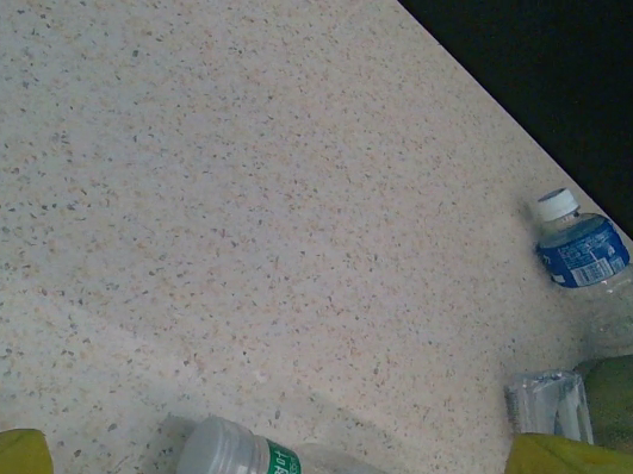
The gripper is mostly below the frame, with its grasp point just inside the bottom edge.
In the left-right direction, the blue-labelled bottle at pixel 587,256 is displaced from the claw by twenty-nine centimetres right.
The along-axis distance from the fingertips to the blue-labelled bottle at pixel 587,256 works out to thirty-three centimetres.
